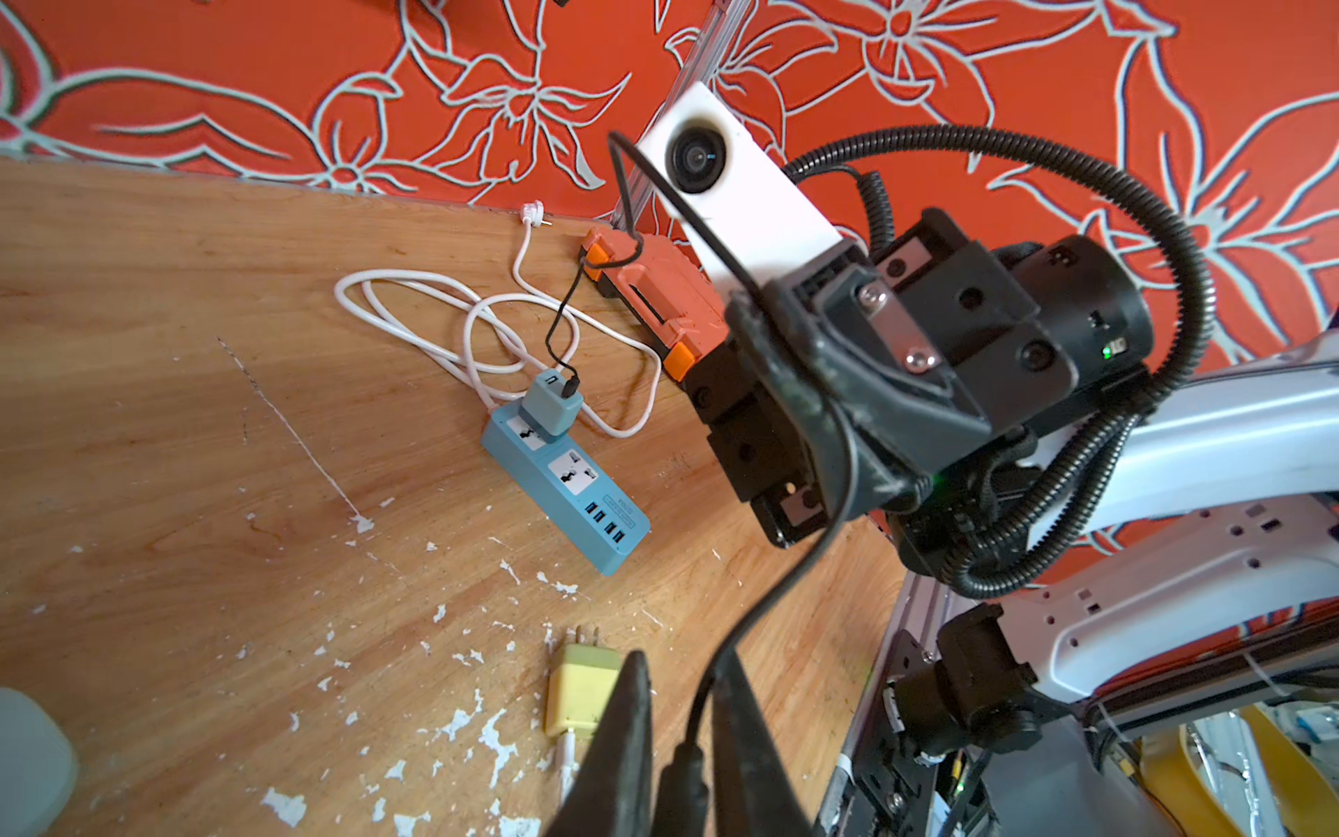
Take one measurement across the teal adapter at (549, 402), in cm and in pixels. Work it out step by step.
Actual size ~ 4.3 cm
Edges: (531, 386), (572, 423)
Size in the image = sqrt((572 - 531)**2 + (423 - 386)**2) = 55 px
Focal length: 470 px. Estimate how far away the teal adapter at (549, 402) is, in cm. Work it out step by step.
Distance from the camera = focal length * actual size / size in the image = 470 * 4.3 / 55 = 36.7 cm
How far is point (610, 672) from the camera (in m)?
0.31
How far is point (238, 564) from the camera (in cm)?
26.4
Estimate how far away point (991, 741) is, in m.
0.37
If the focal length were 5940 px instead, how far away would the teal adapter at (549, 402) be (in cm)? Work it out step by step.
Distance from the camera = focal length * actual size / size in the image = 5940 * 4.3 / 55 = 464.4 cm
